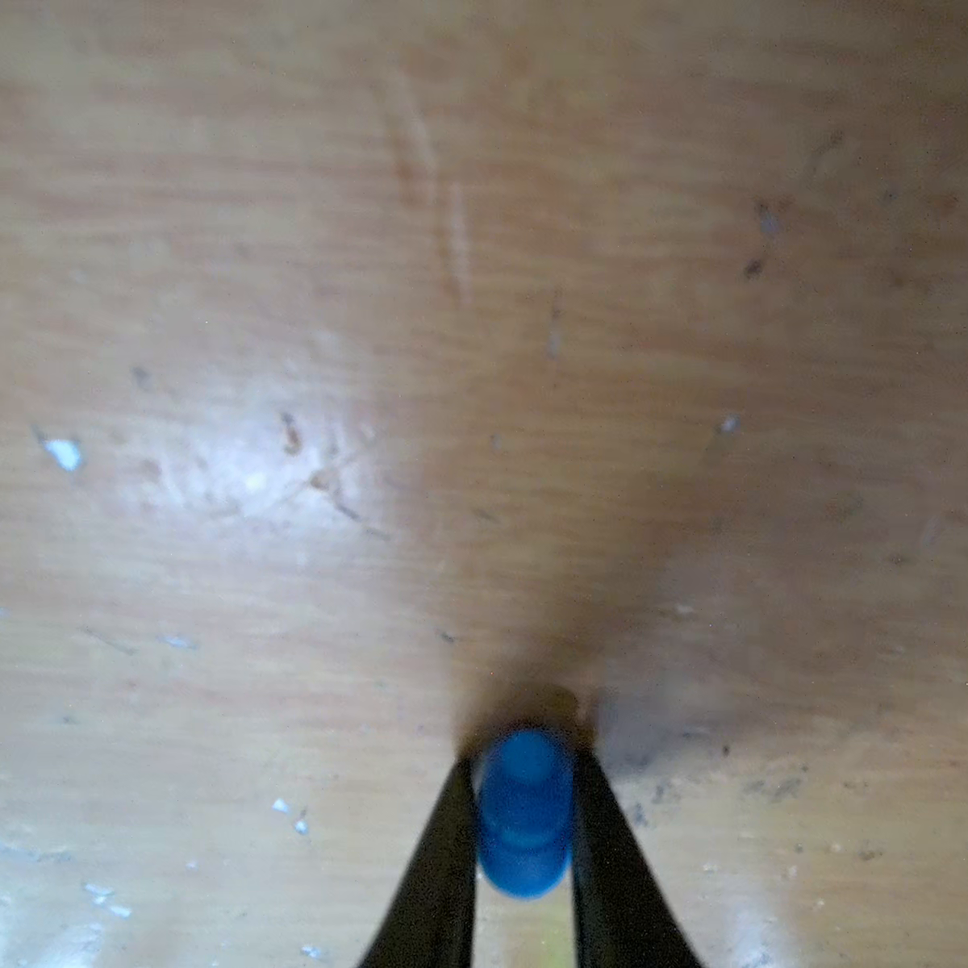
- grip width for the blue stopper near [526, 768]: 1.3 cm
